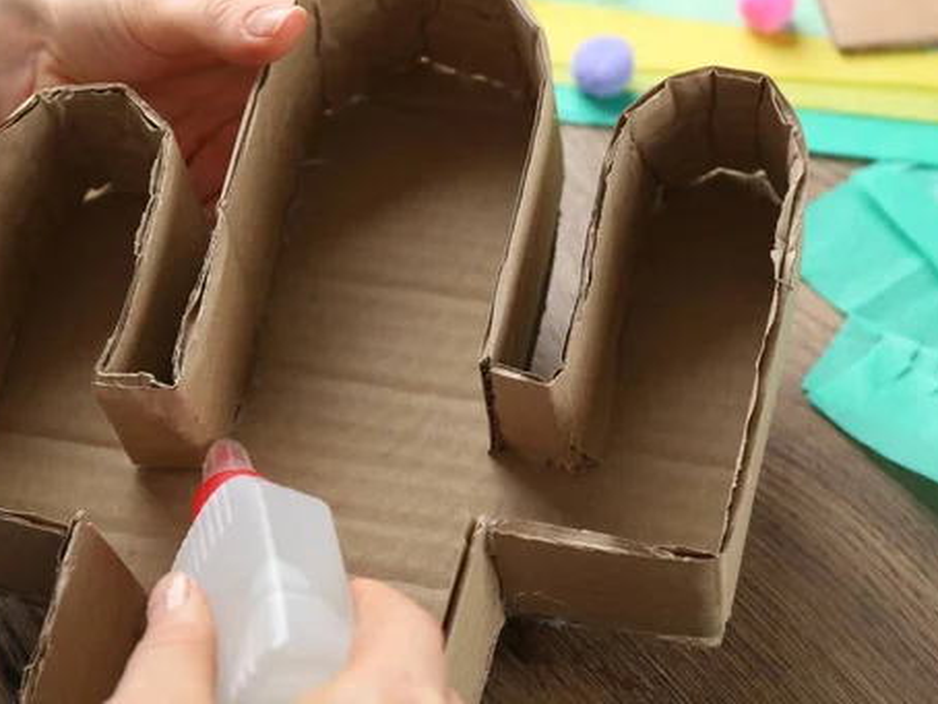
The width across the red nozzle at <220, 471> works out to 0.016 m.
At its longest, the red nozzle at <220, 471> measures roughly 0.026 m.
